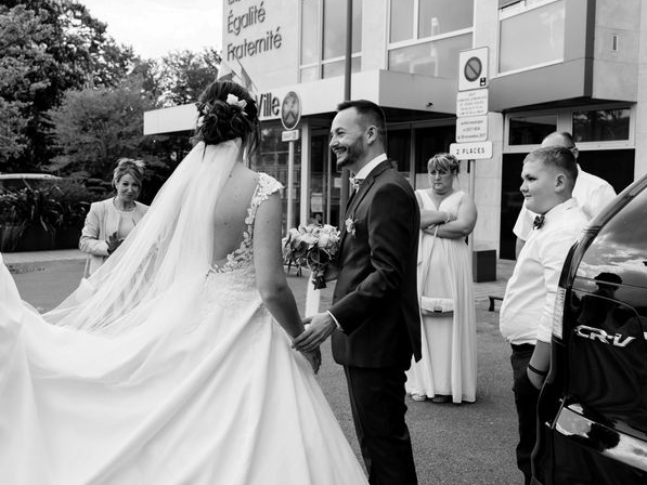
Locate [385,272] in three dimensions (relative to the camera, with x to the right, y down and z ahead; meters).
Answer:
(0.28, 0.14, 3.29)

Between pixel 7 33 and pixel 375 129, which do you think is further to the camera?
pixel 7 33

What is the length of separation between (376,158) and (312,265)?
64 centimetres

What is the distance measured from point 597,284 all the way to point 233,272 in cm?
156

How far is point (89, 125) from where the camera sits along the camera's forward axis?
110ft

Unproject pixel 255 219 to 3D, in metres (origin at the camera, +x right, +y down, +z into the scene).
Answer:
(-0.30, -0.10, 3.15)

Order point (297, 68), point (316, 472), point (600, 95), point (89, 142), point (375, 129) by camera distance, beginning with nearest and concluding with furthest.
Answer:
point (316, 472) → point (375, 129) → point (600, 95) → point (297, 68) → point (89, 142)

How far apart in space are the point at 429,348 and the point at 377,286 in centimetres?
296

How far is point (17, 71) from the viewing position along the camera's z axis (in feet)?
58.6

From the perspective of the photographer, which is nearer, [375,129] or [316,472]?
[316,472]

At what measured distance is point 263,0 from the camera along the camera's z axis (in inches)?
932

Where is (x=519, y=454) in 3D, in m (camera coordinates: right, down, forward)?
(1.11, 1.20, 4.04)

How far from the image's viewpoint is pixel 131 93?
34619 millimetres

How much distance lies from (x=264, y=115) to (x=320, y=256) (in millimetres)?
16966

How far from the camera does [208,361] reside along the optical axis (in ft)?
9.95

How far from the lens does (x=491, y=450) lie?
4.93 m

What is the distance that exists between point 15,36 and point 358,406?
56.5 feet

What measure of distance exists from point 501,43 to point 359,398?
13.8 meters

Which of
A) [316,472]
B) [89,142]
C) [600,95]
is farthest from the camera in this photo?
[89,142]

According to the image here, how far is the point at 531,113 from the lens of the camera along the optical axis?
50.6ft

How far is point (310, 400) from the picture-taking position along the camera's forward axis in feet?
10.2

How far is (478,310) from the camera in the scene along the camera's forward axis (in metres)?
10.5

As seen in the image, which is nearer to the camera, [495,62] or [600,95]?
[600,95]
